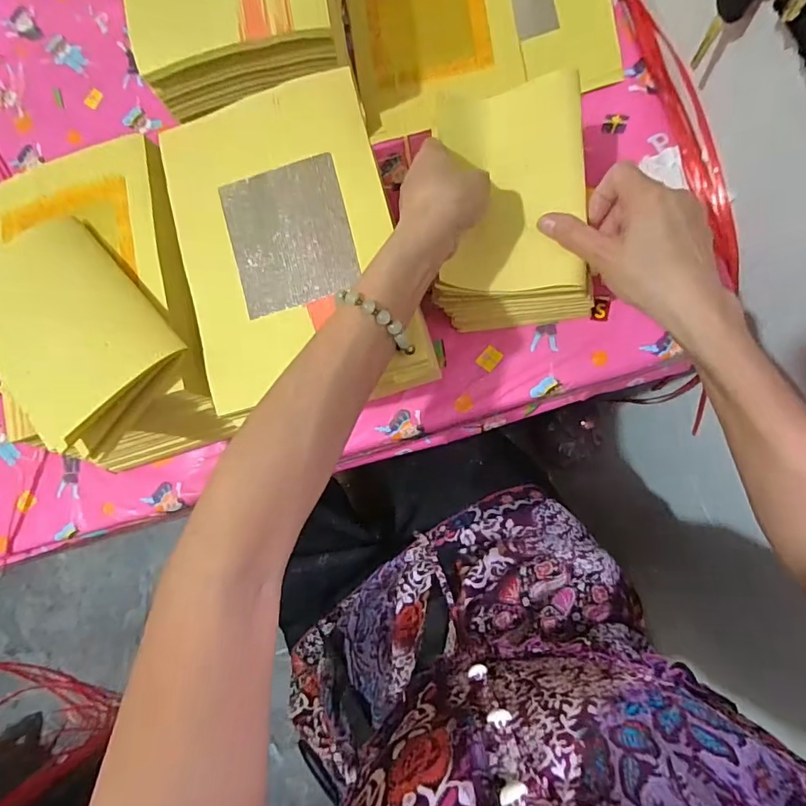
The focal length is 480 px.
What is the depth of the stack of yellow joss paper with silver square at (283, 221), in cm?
40.6
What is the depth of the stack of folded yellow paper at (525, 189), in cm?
39.7
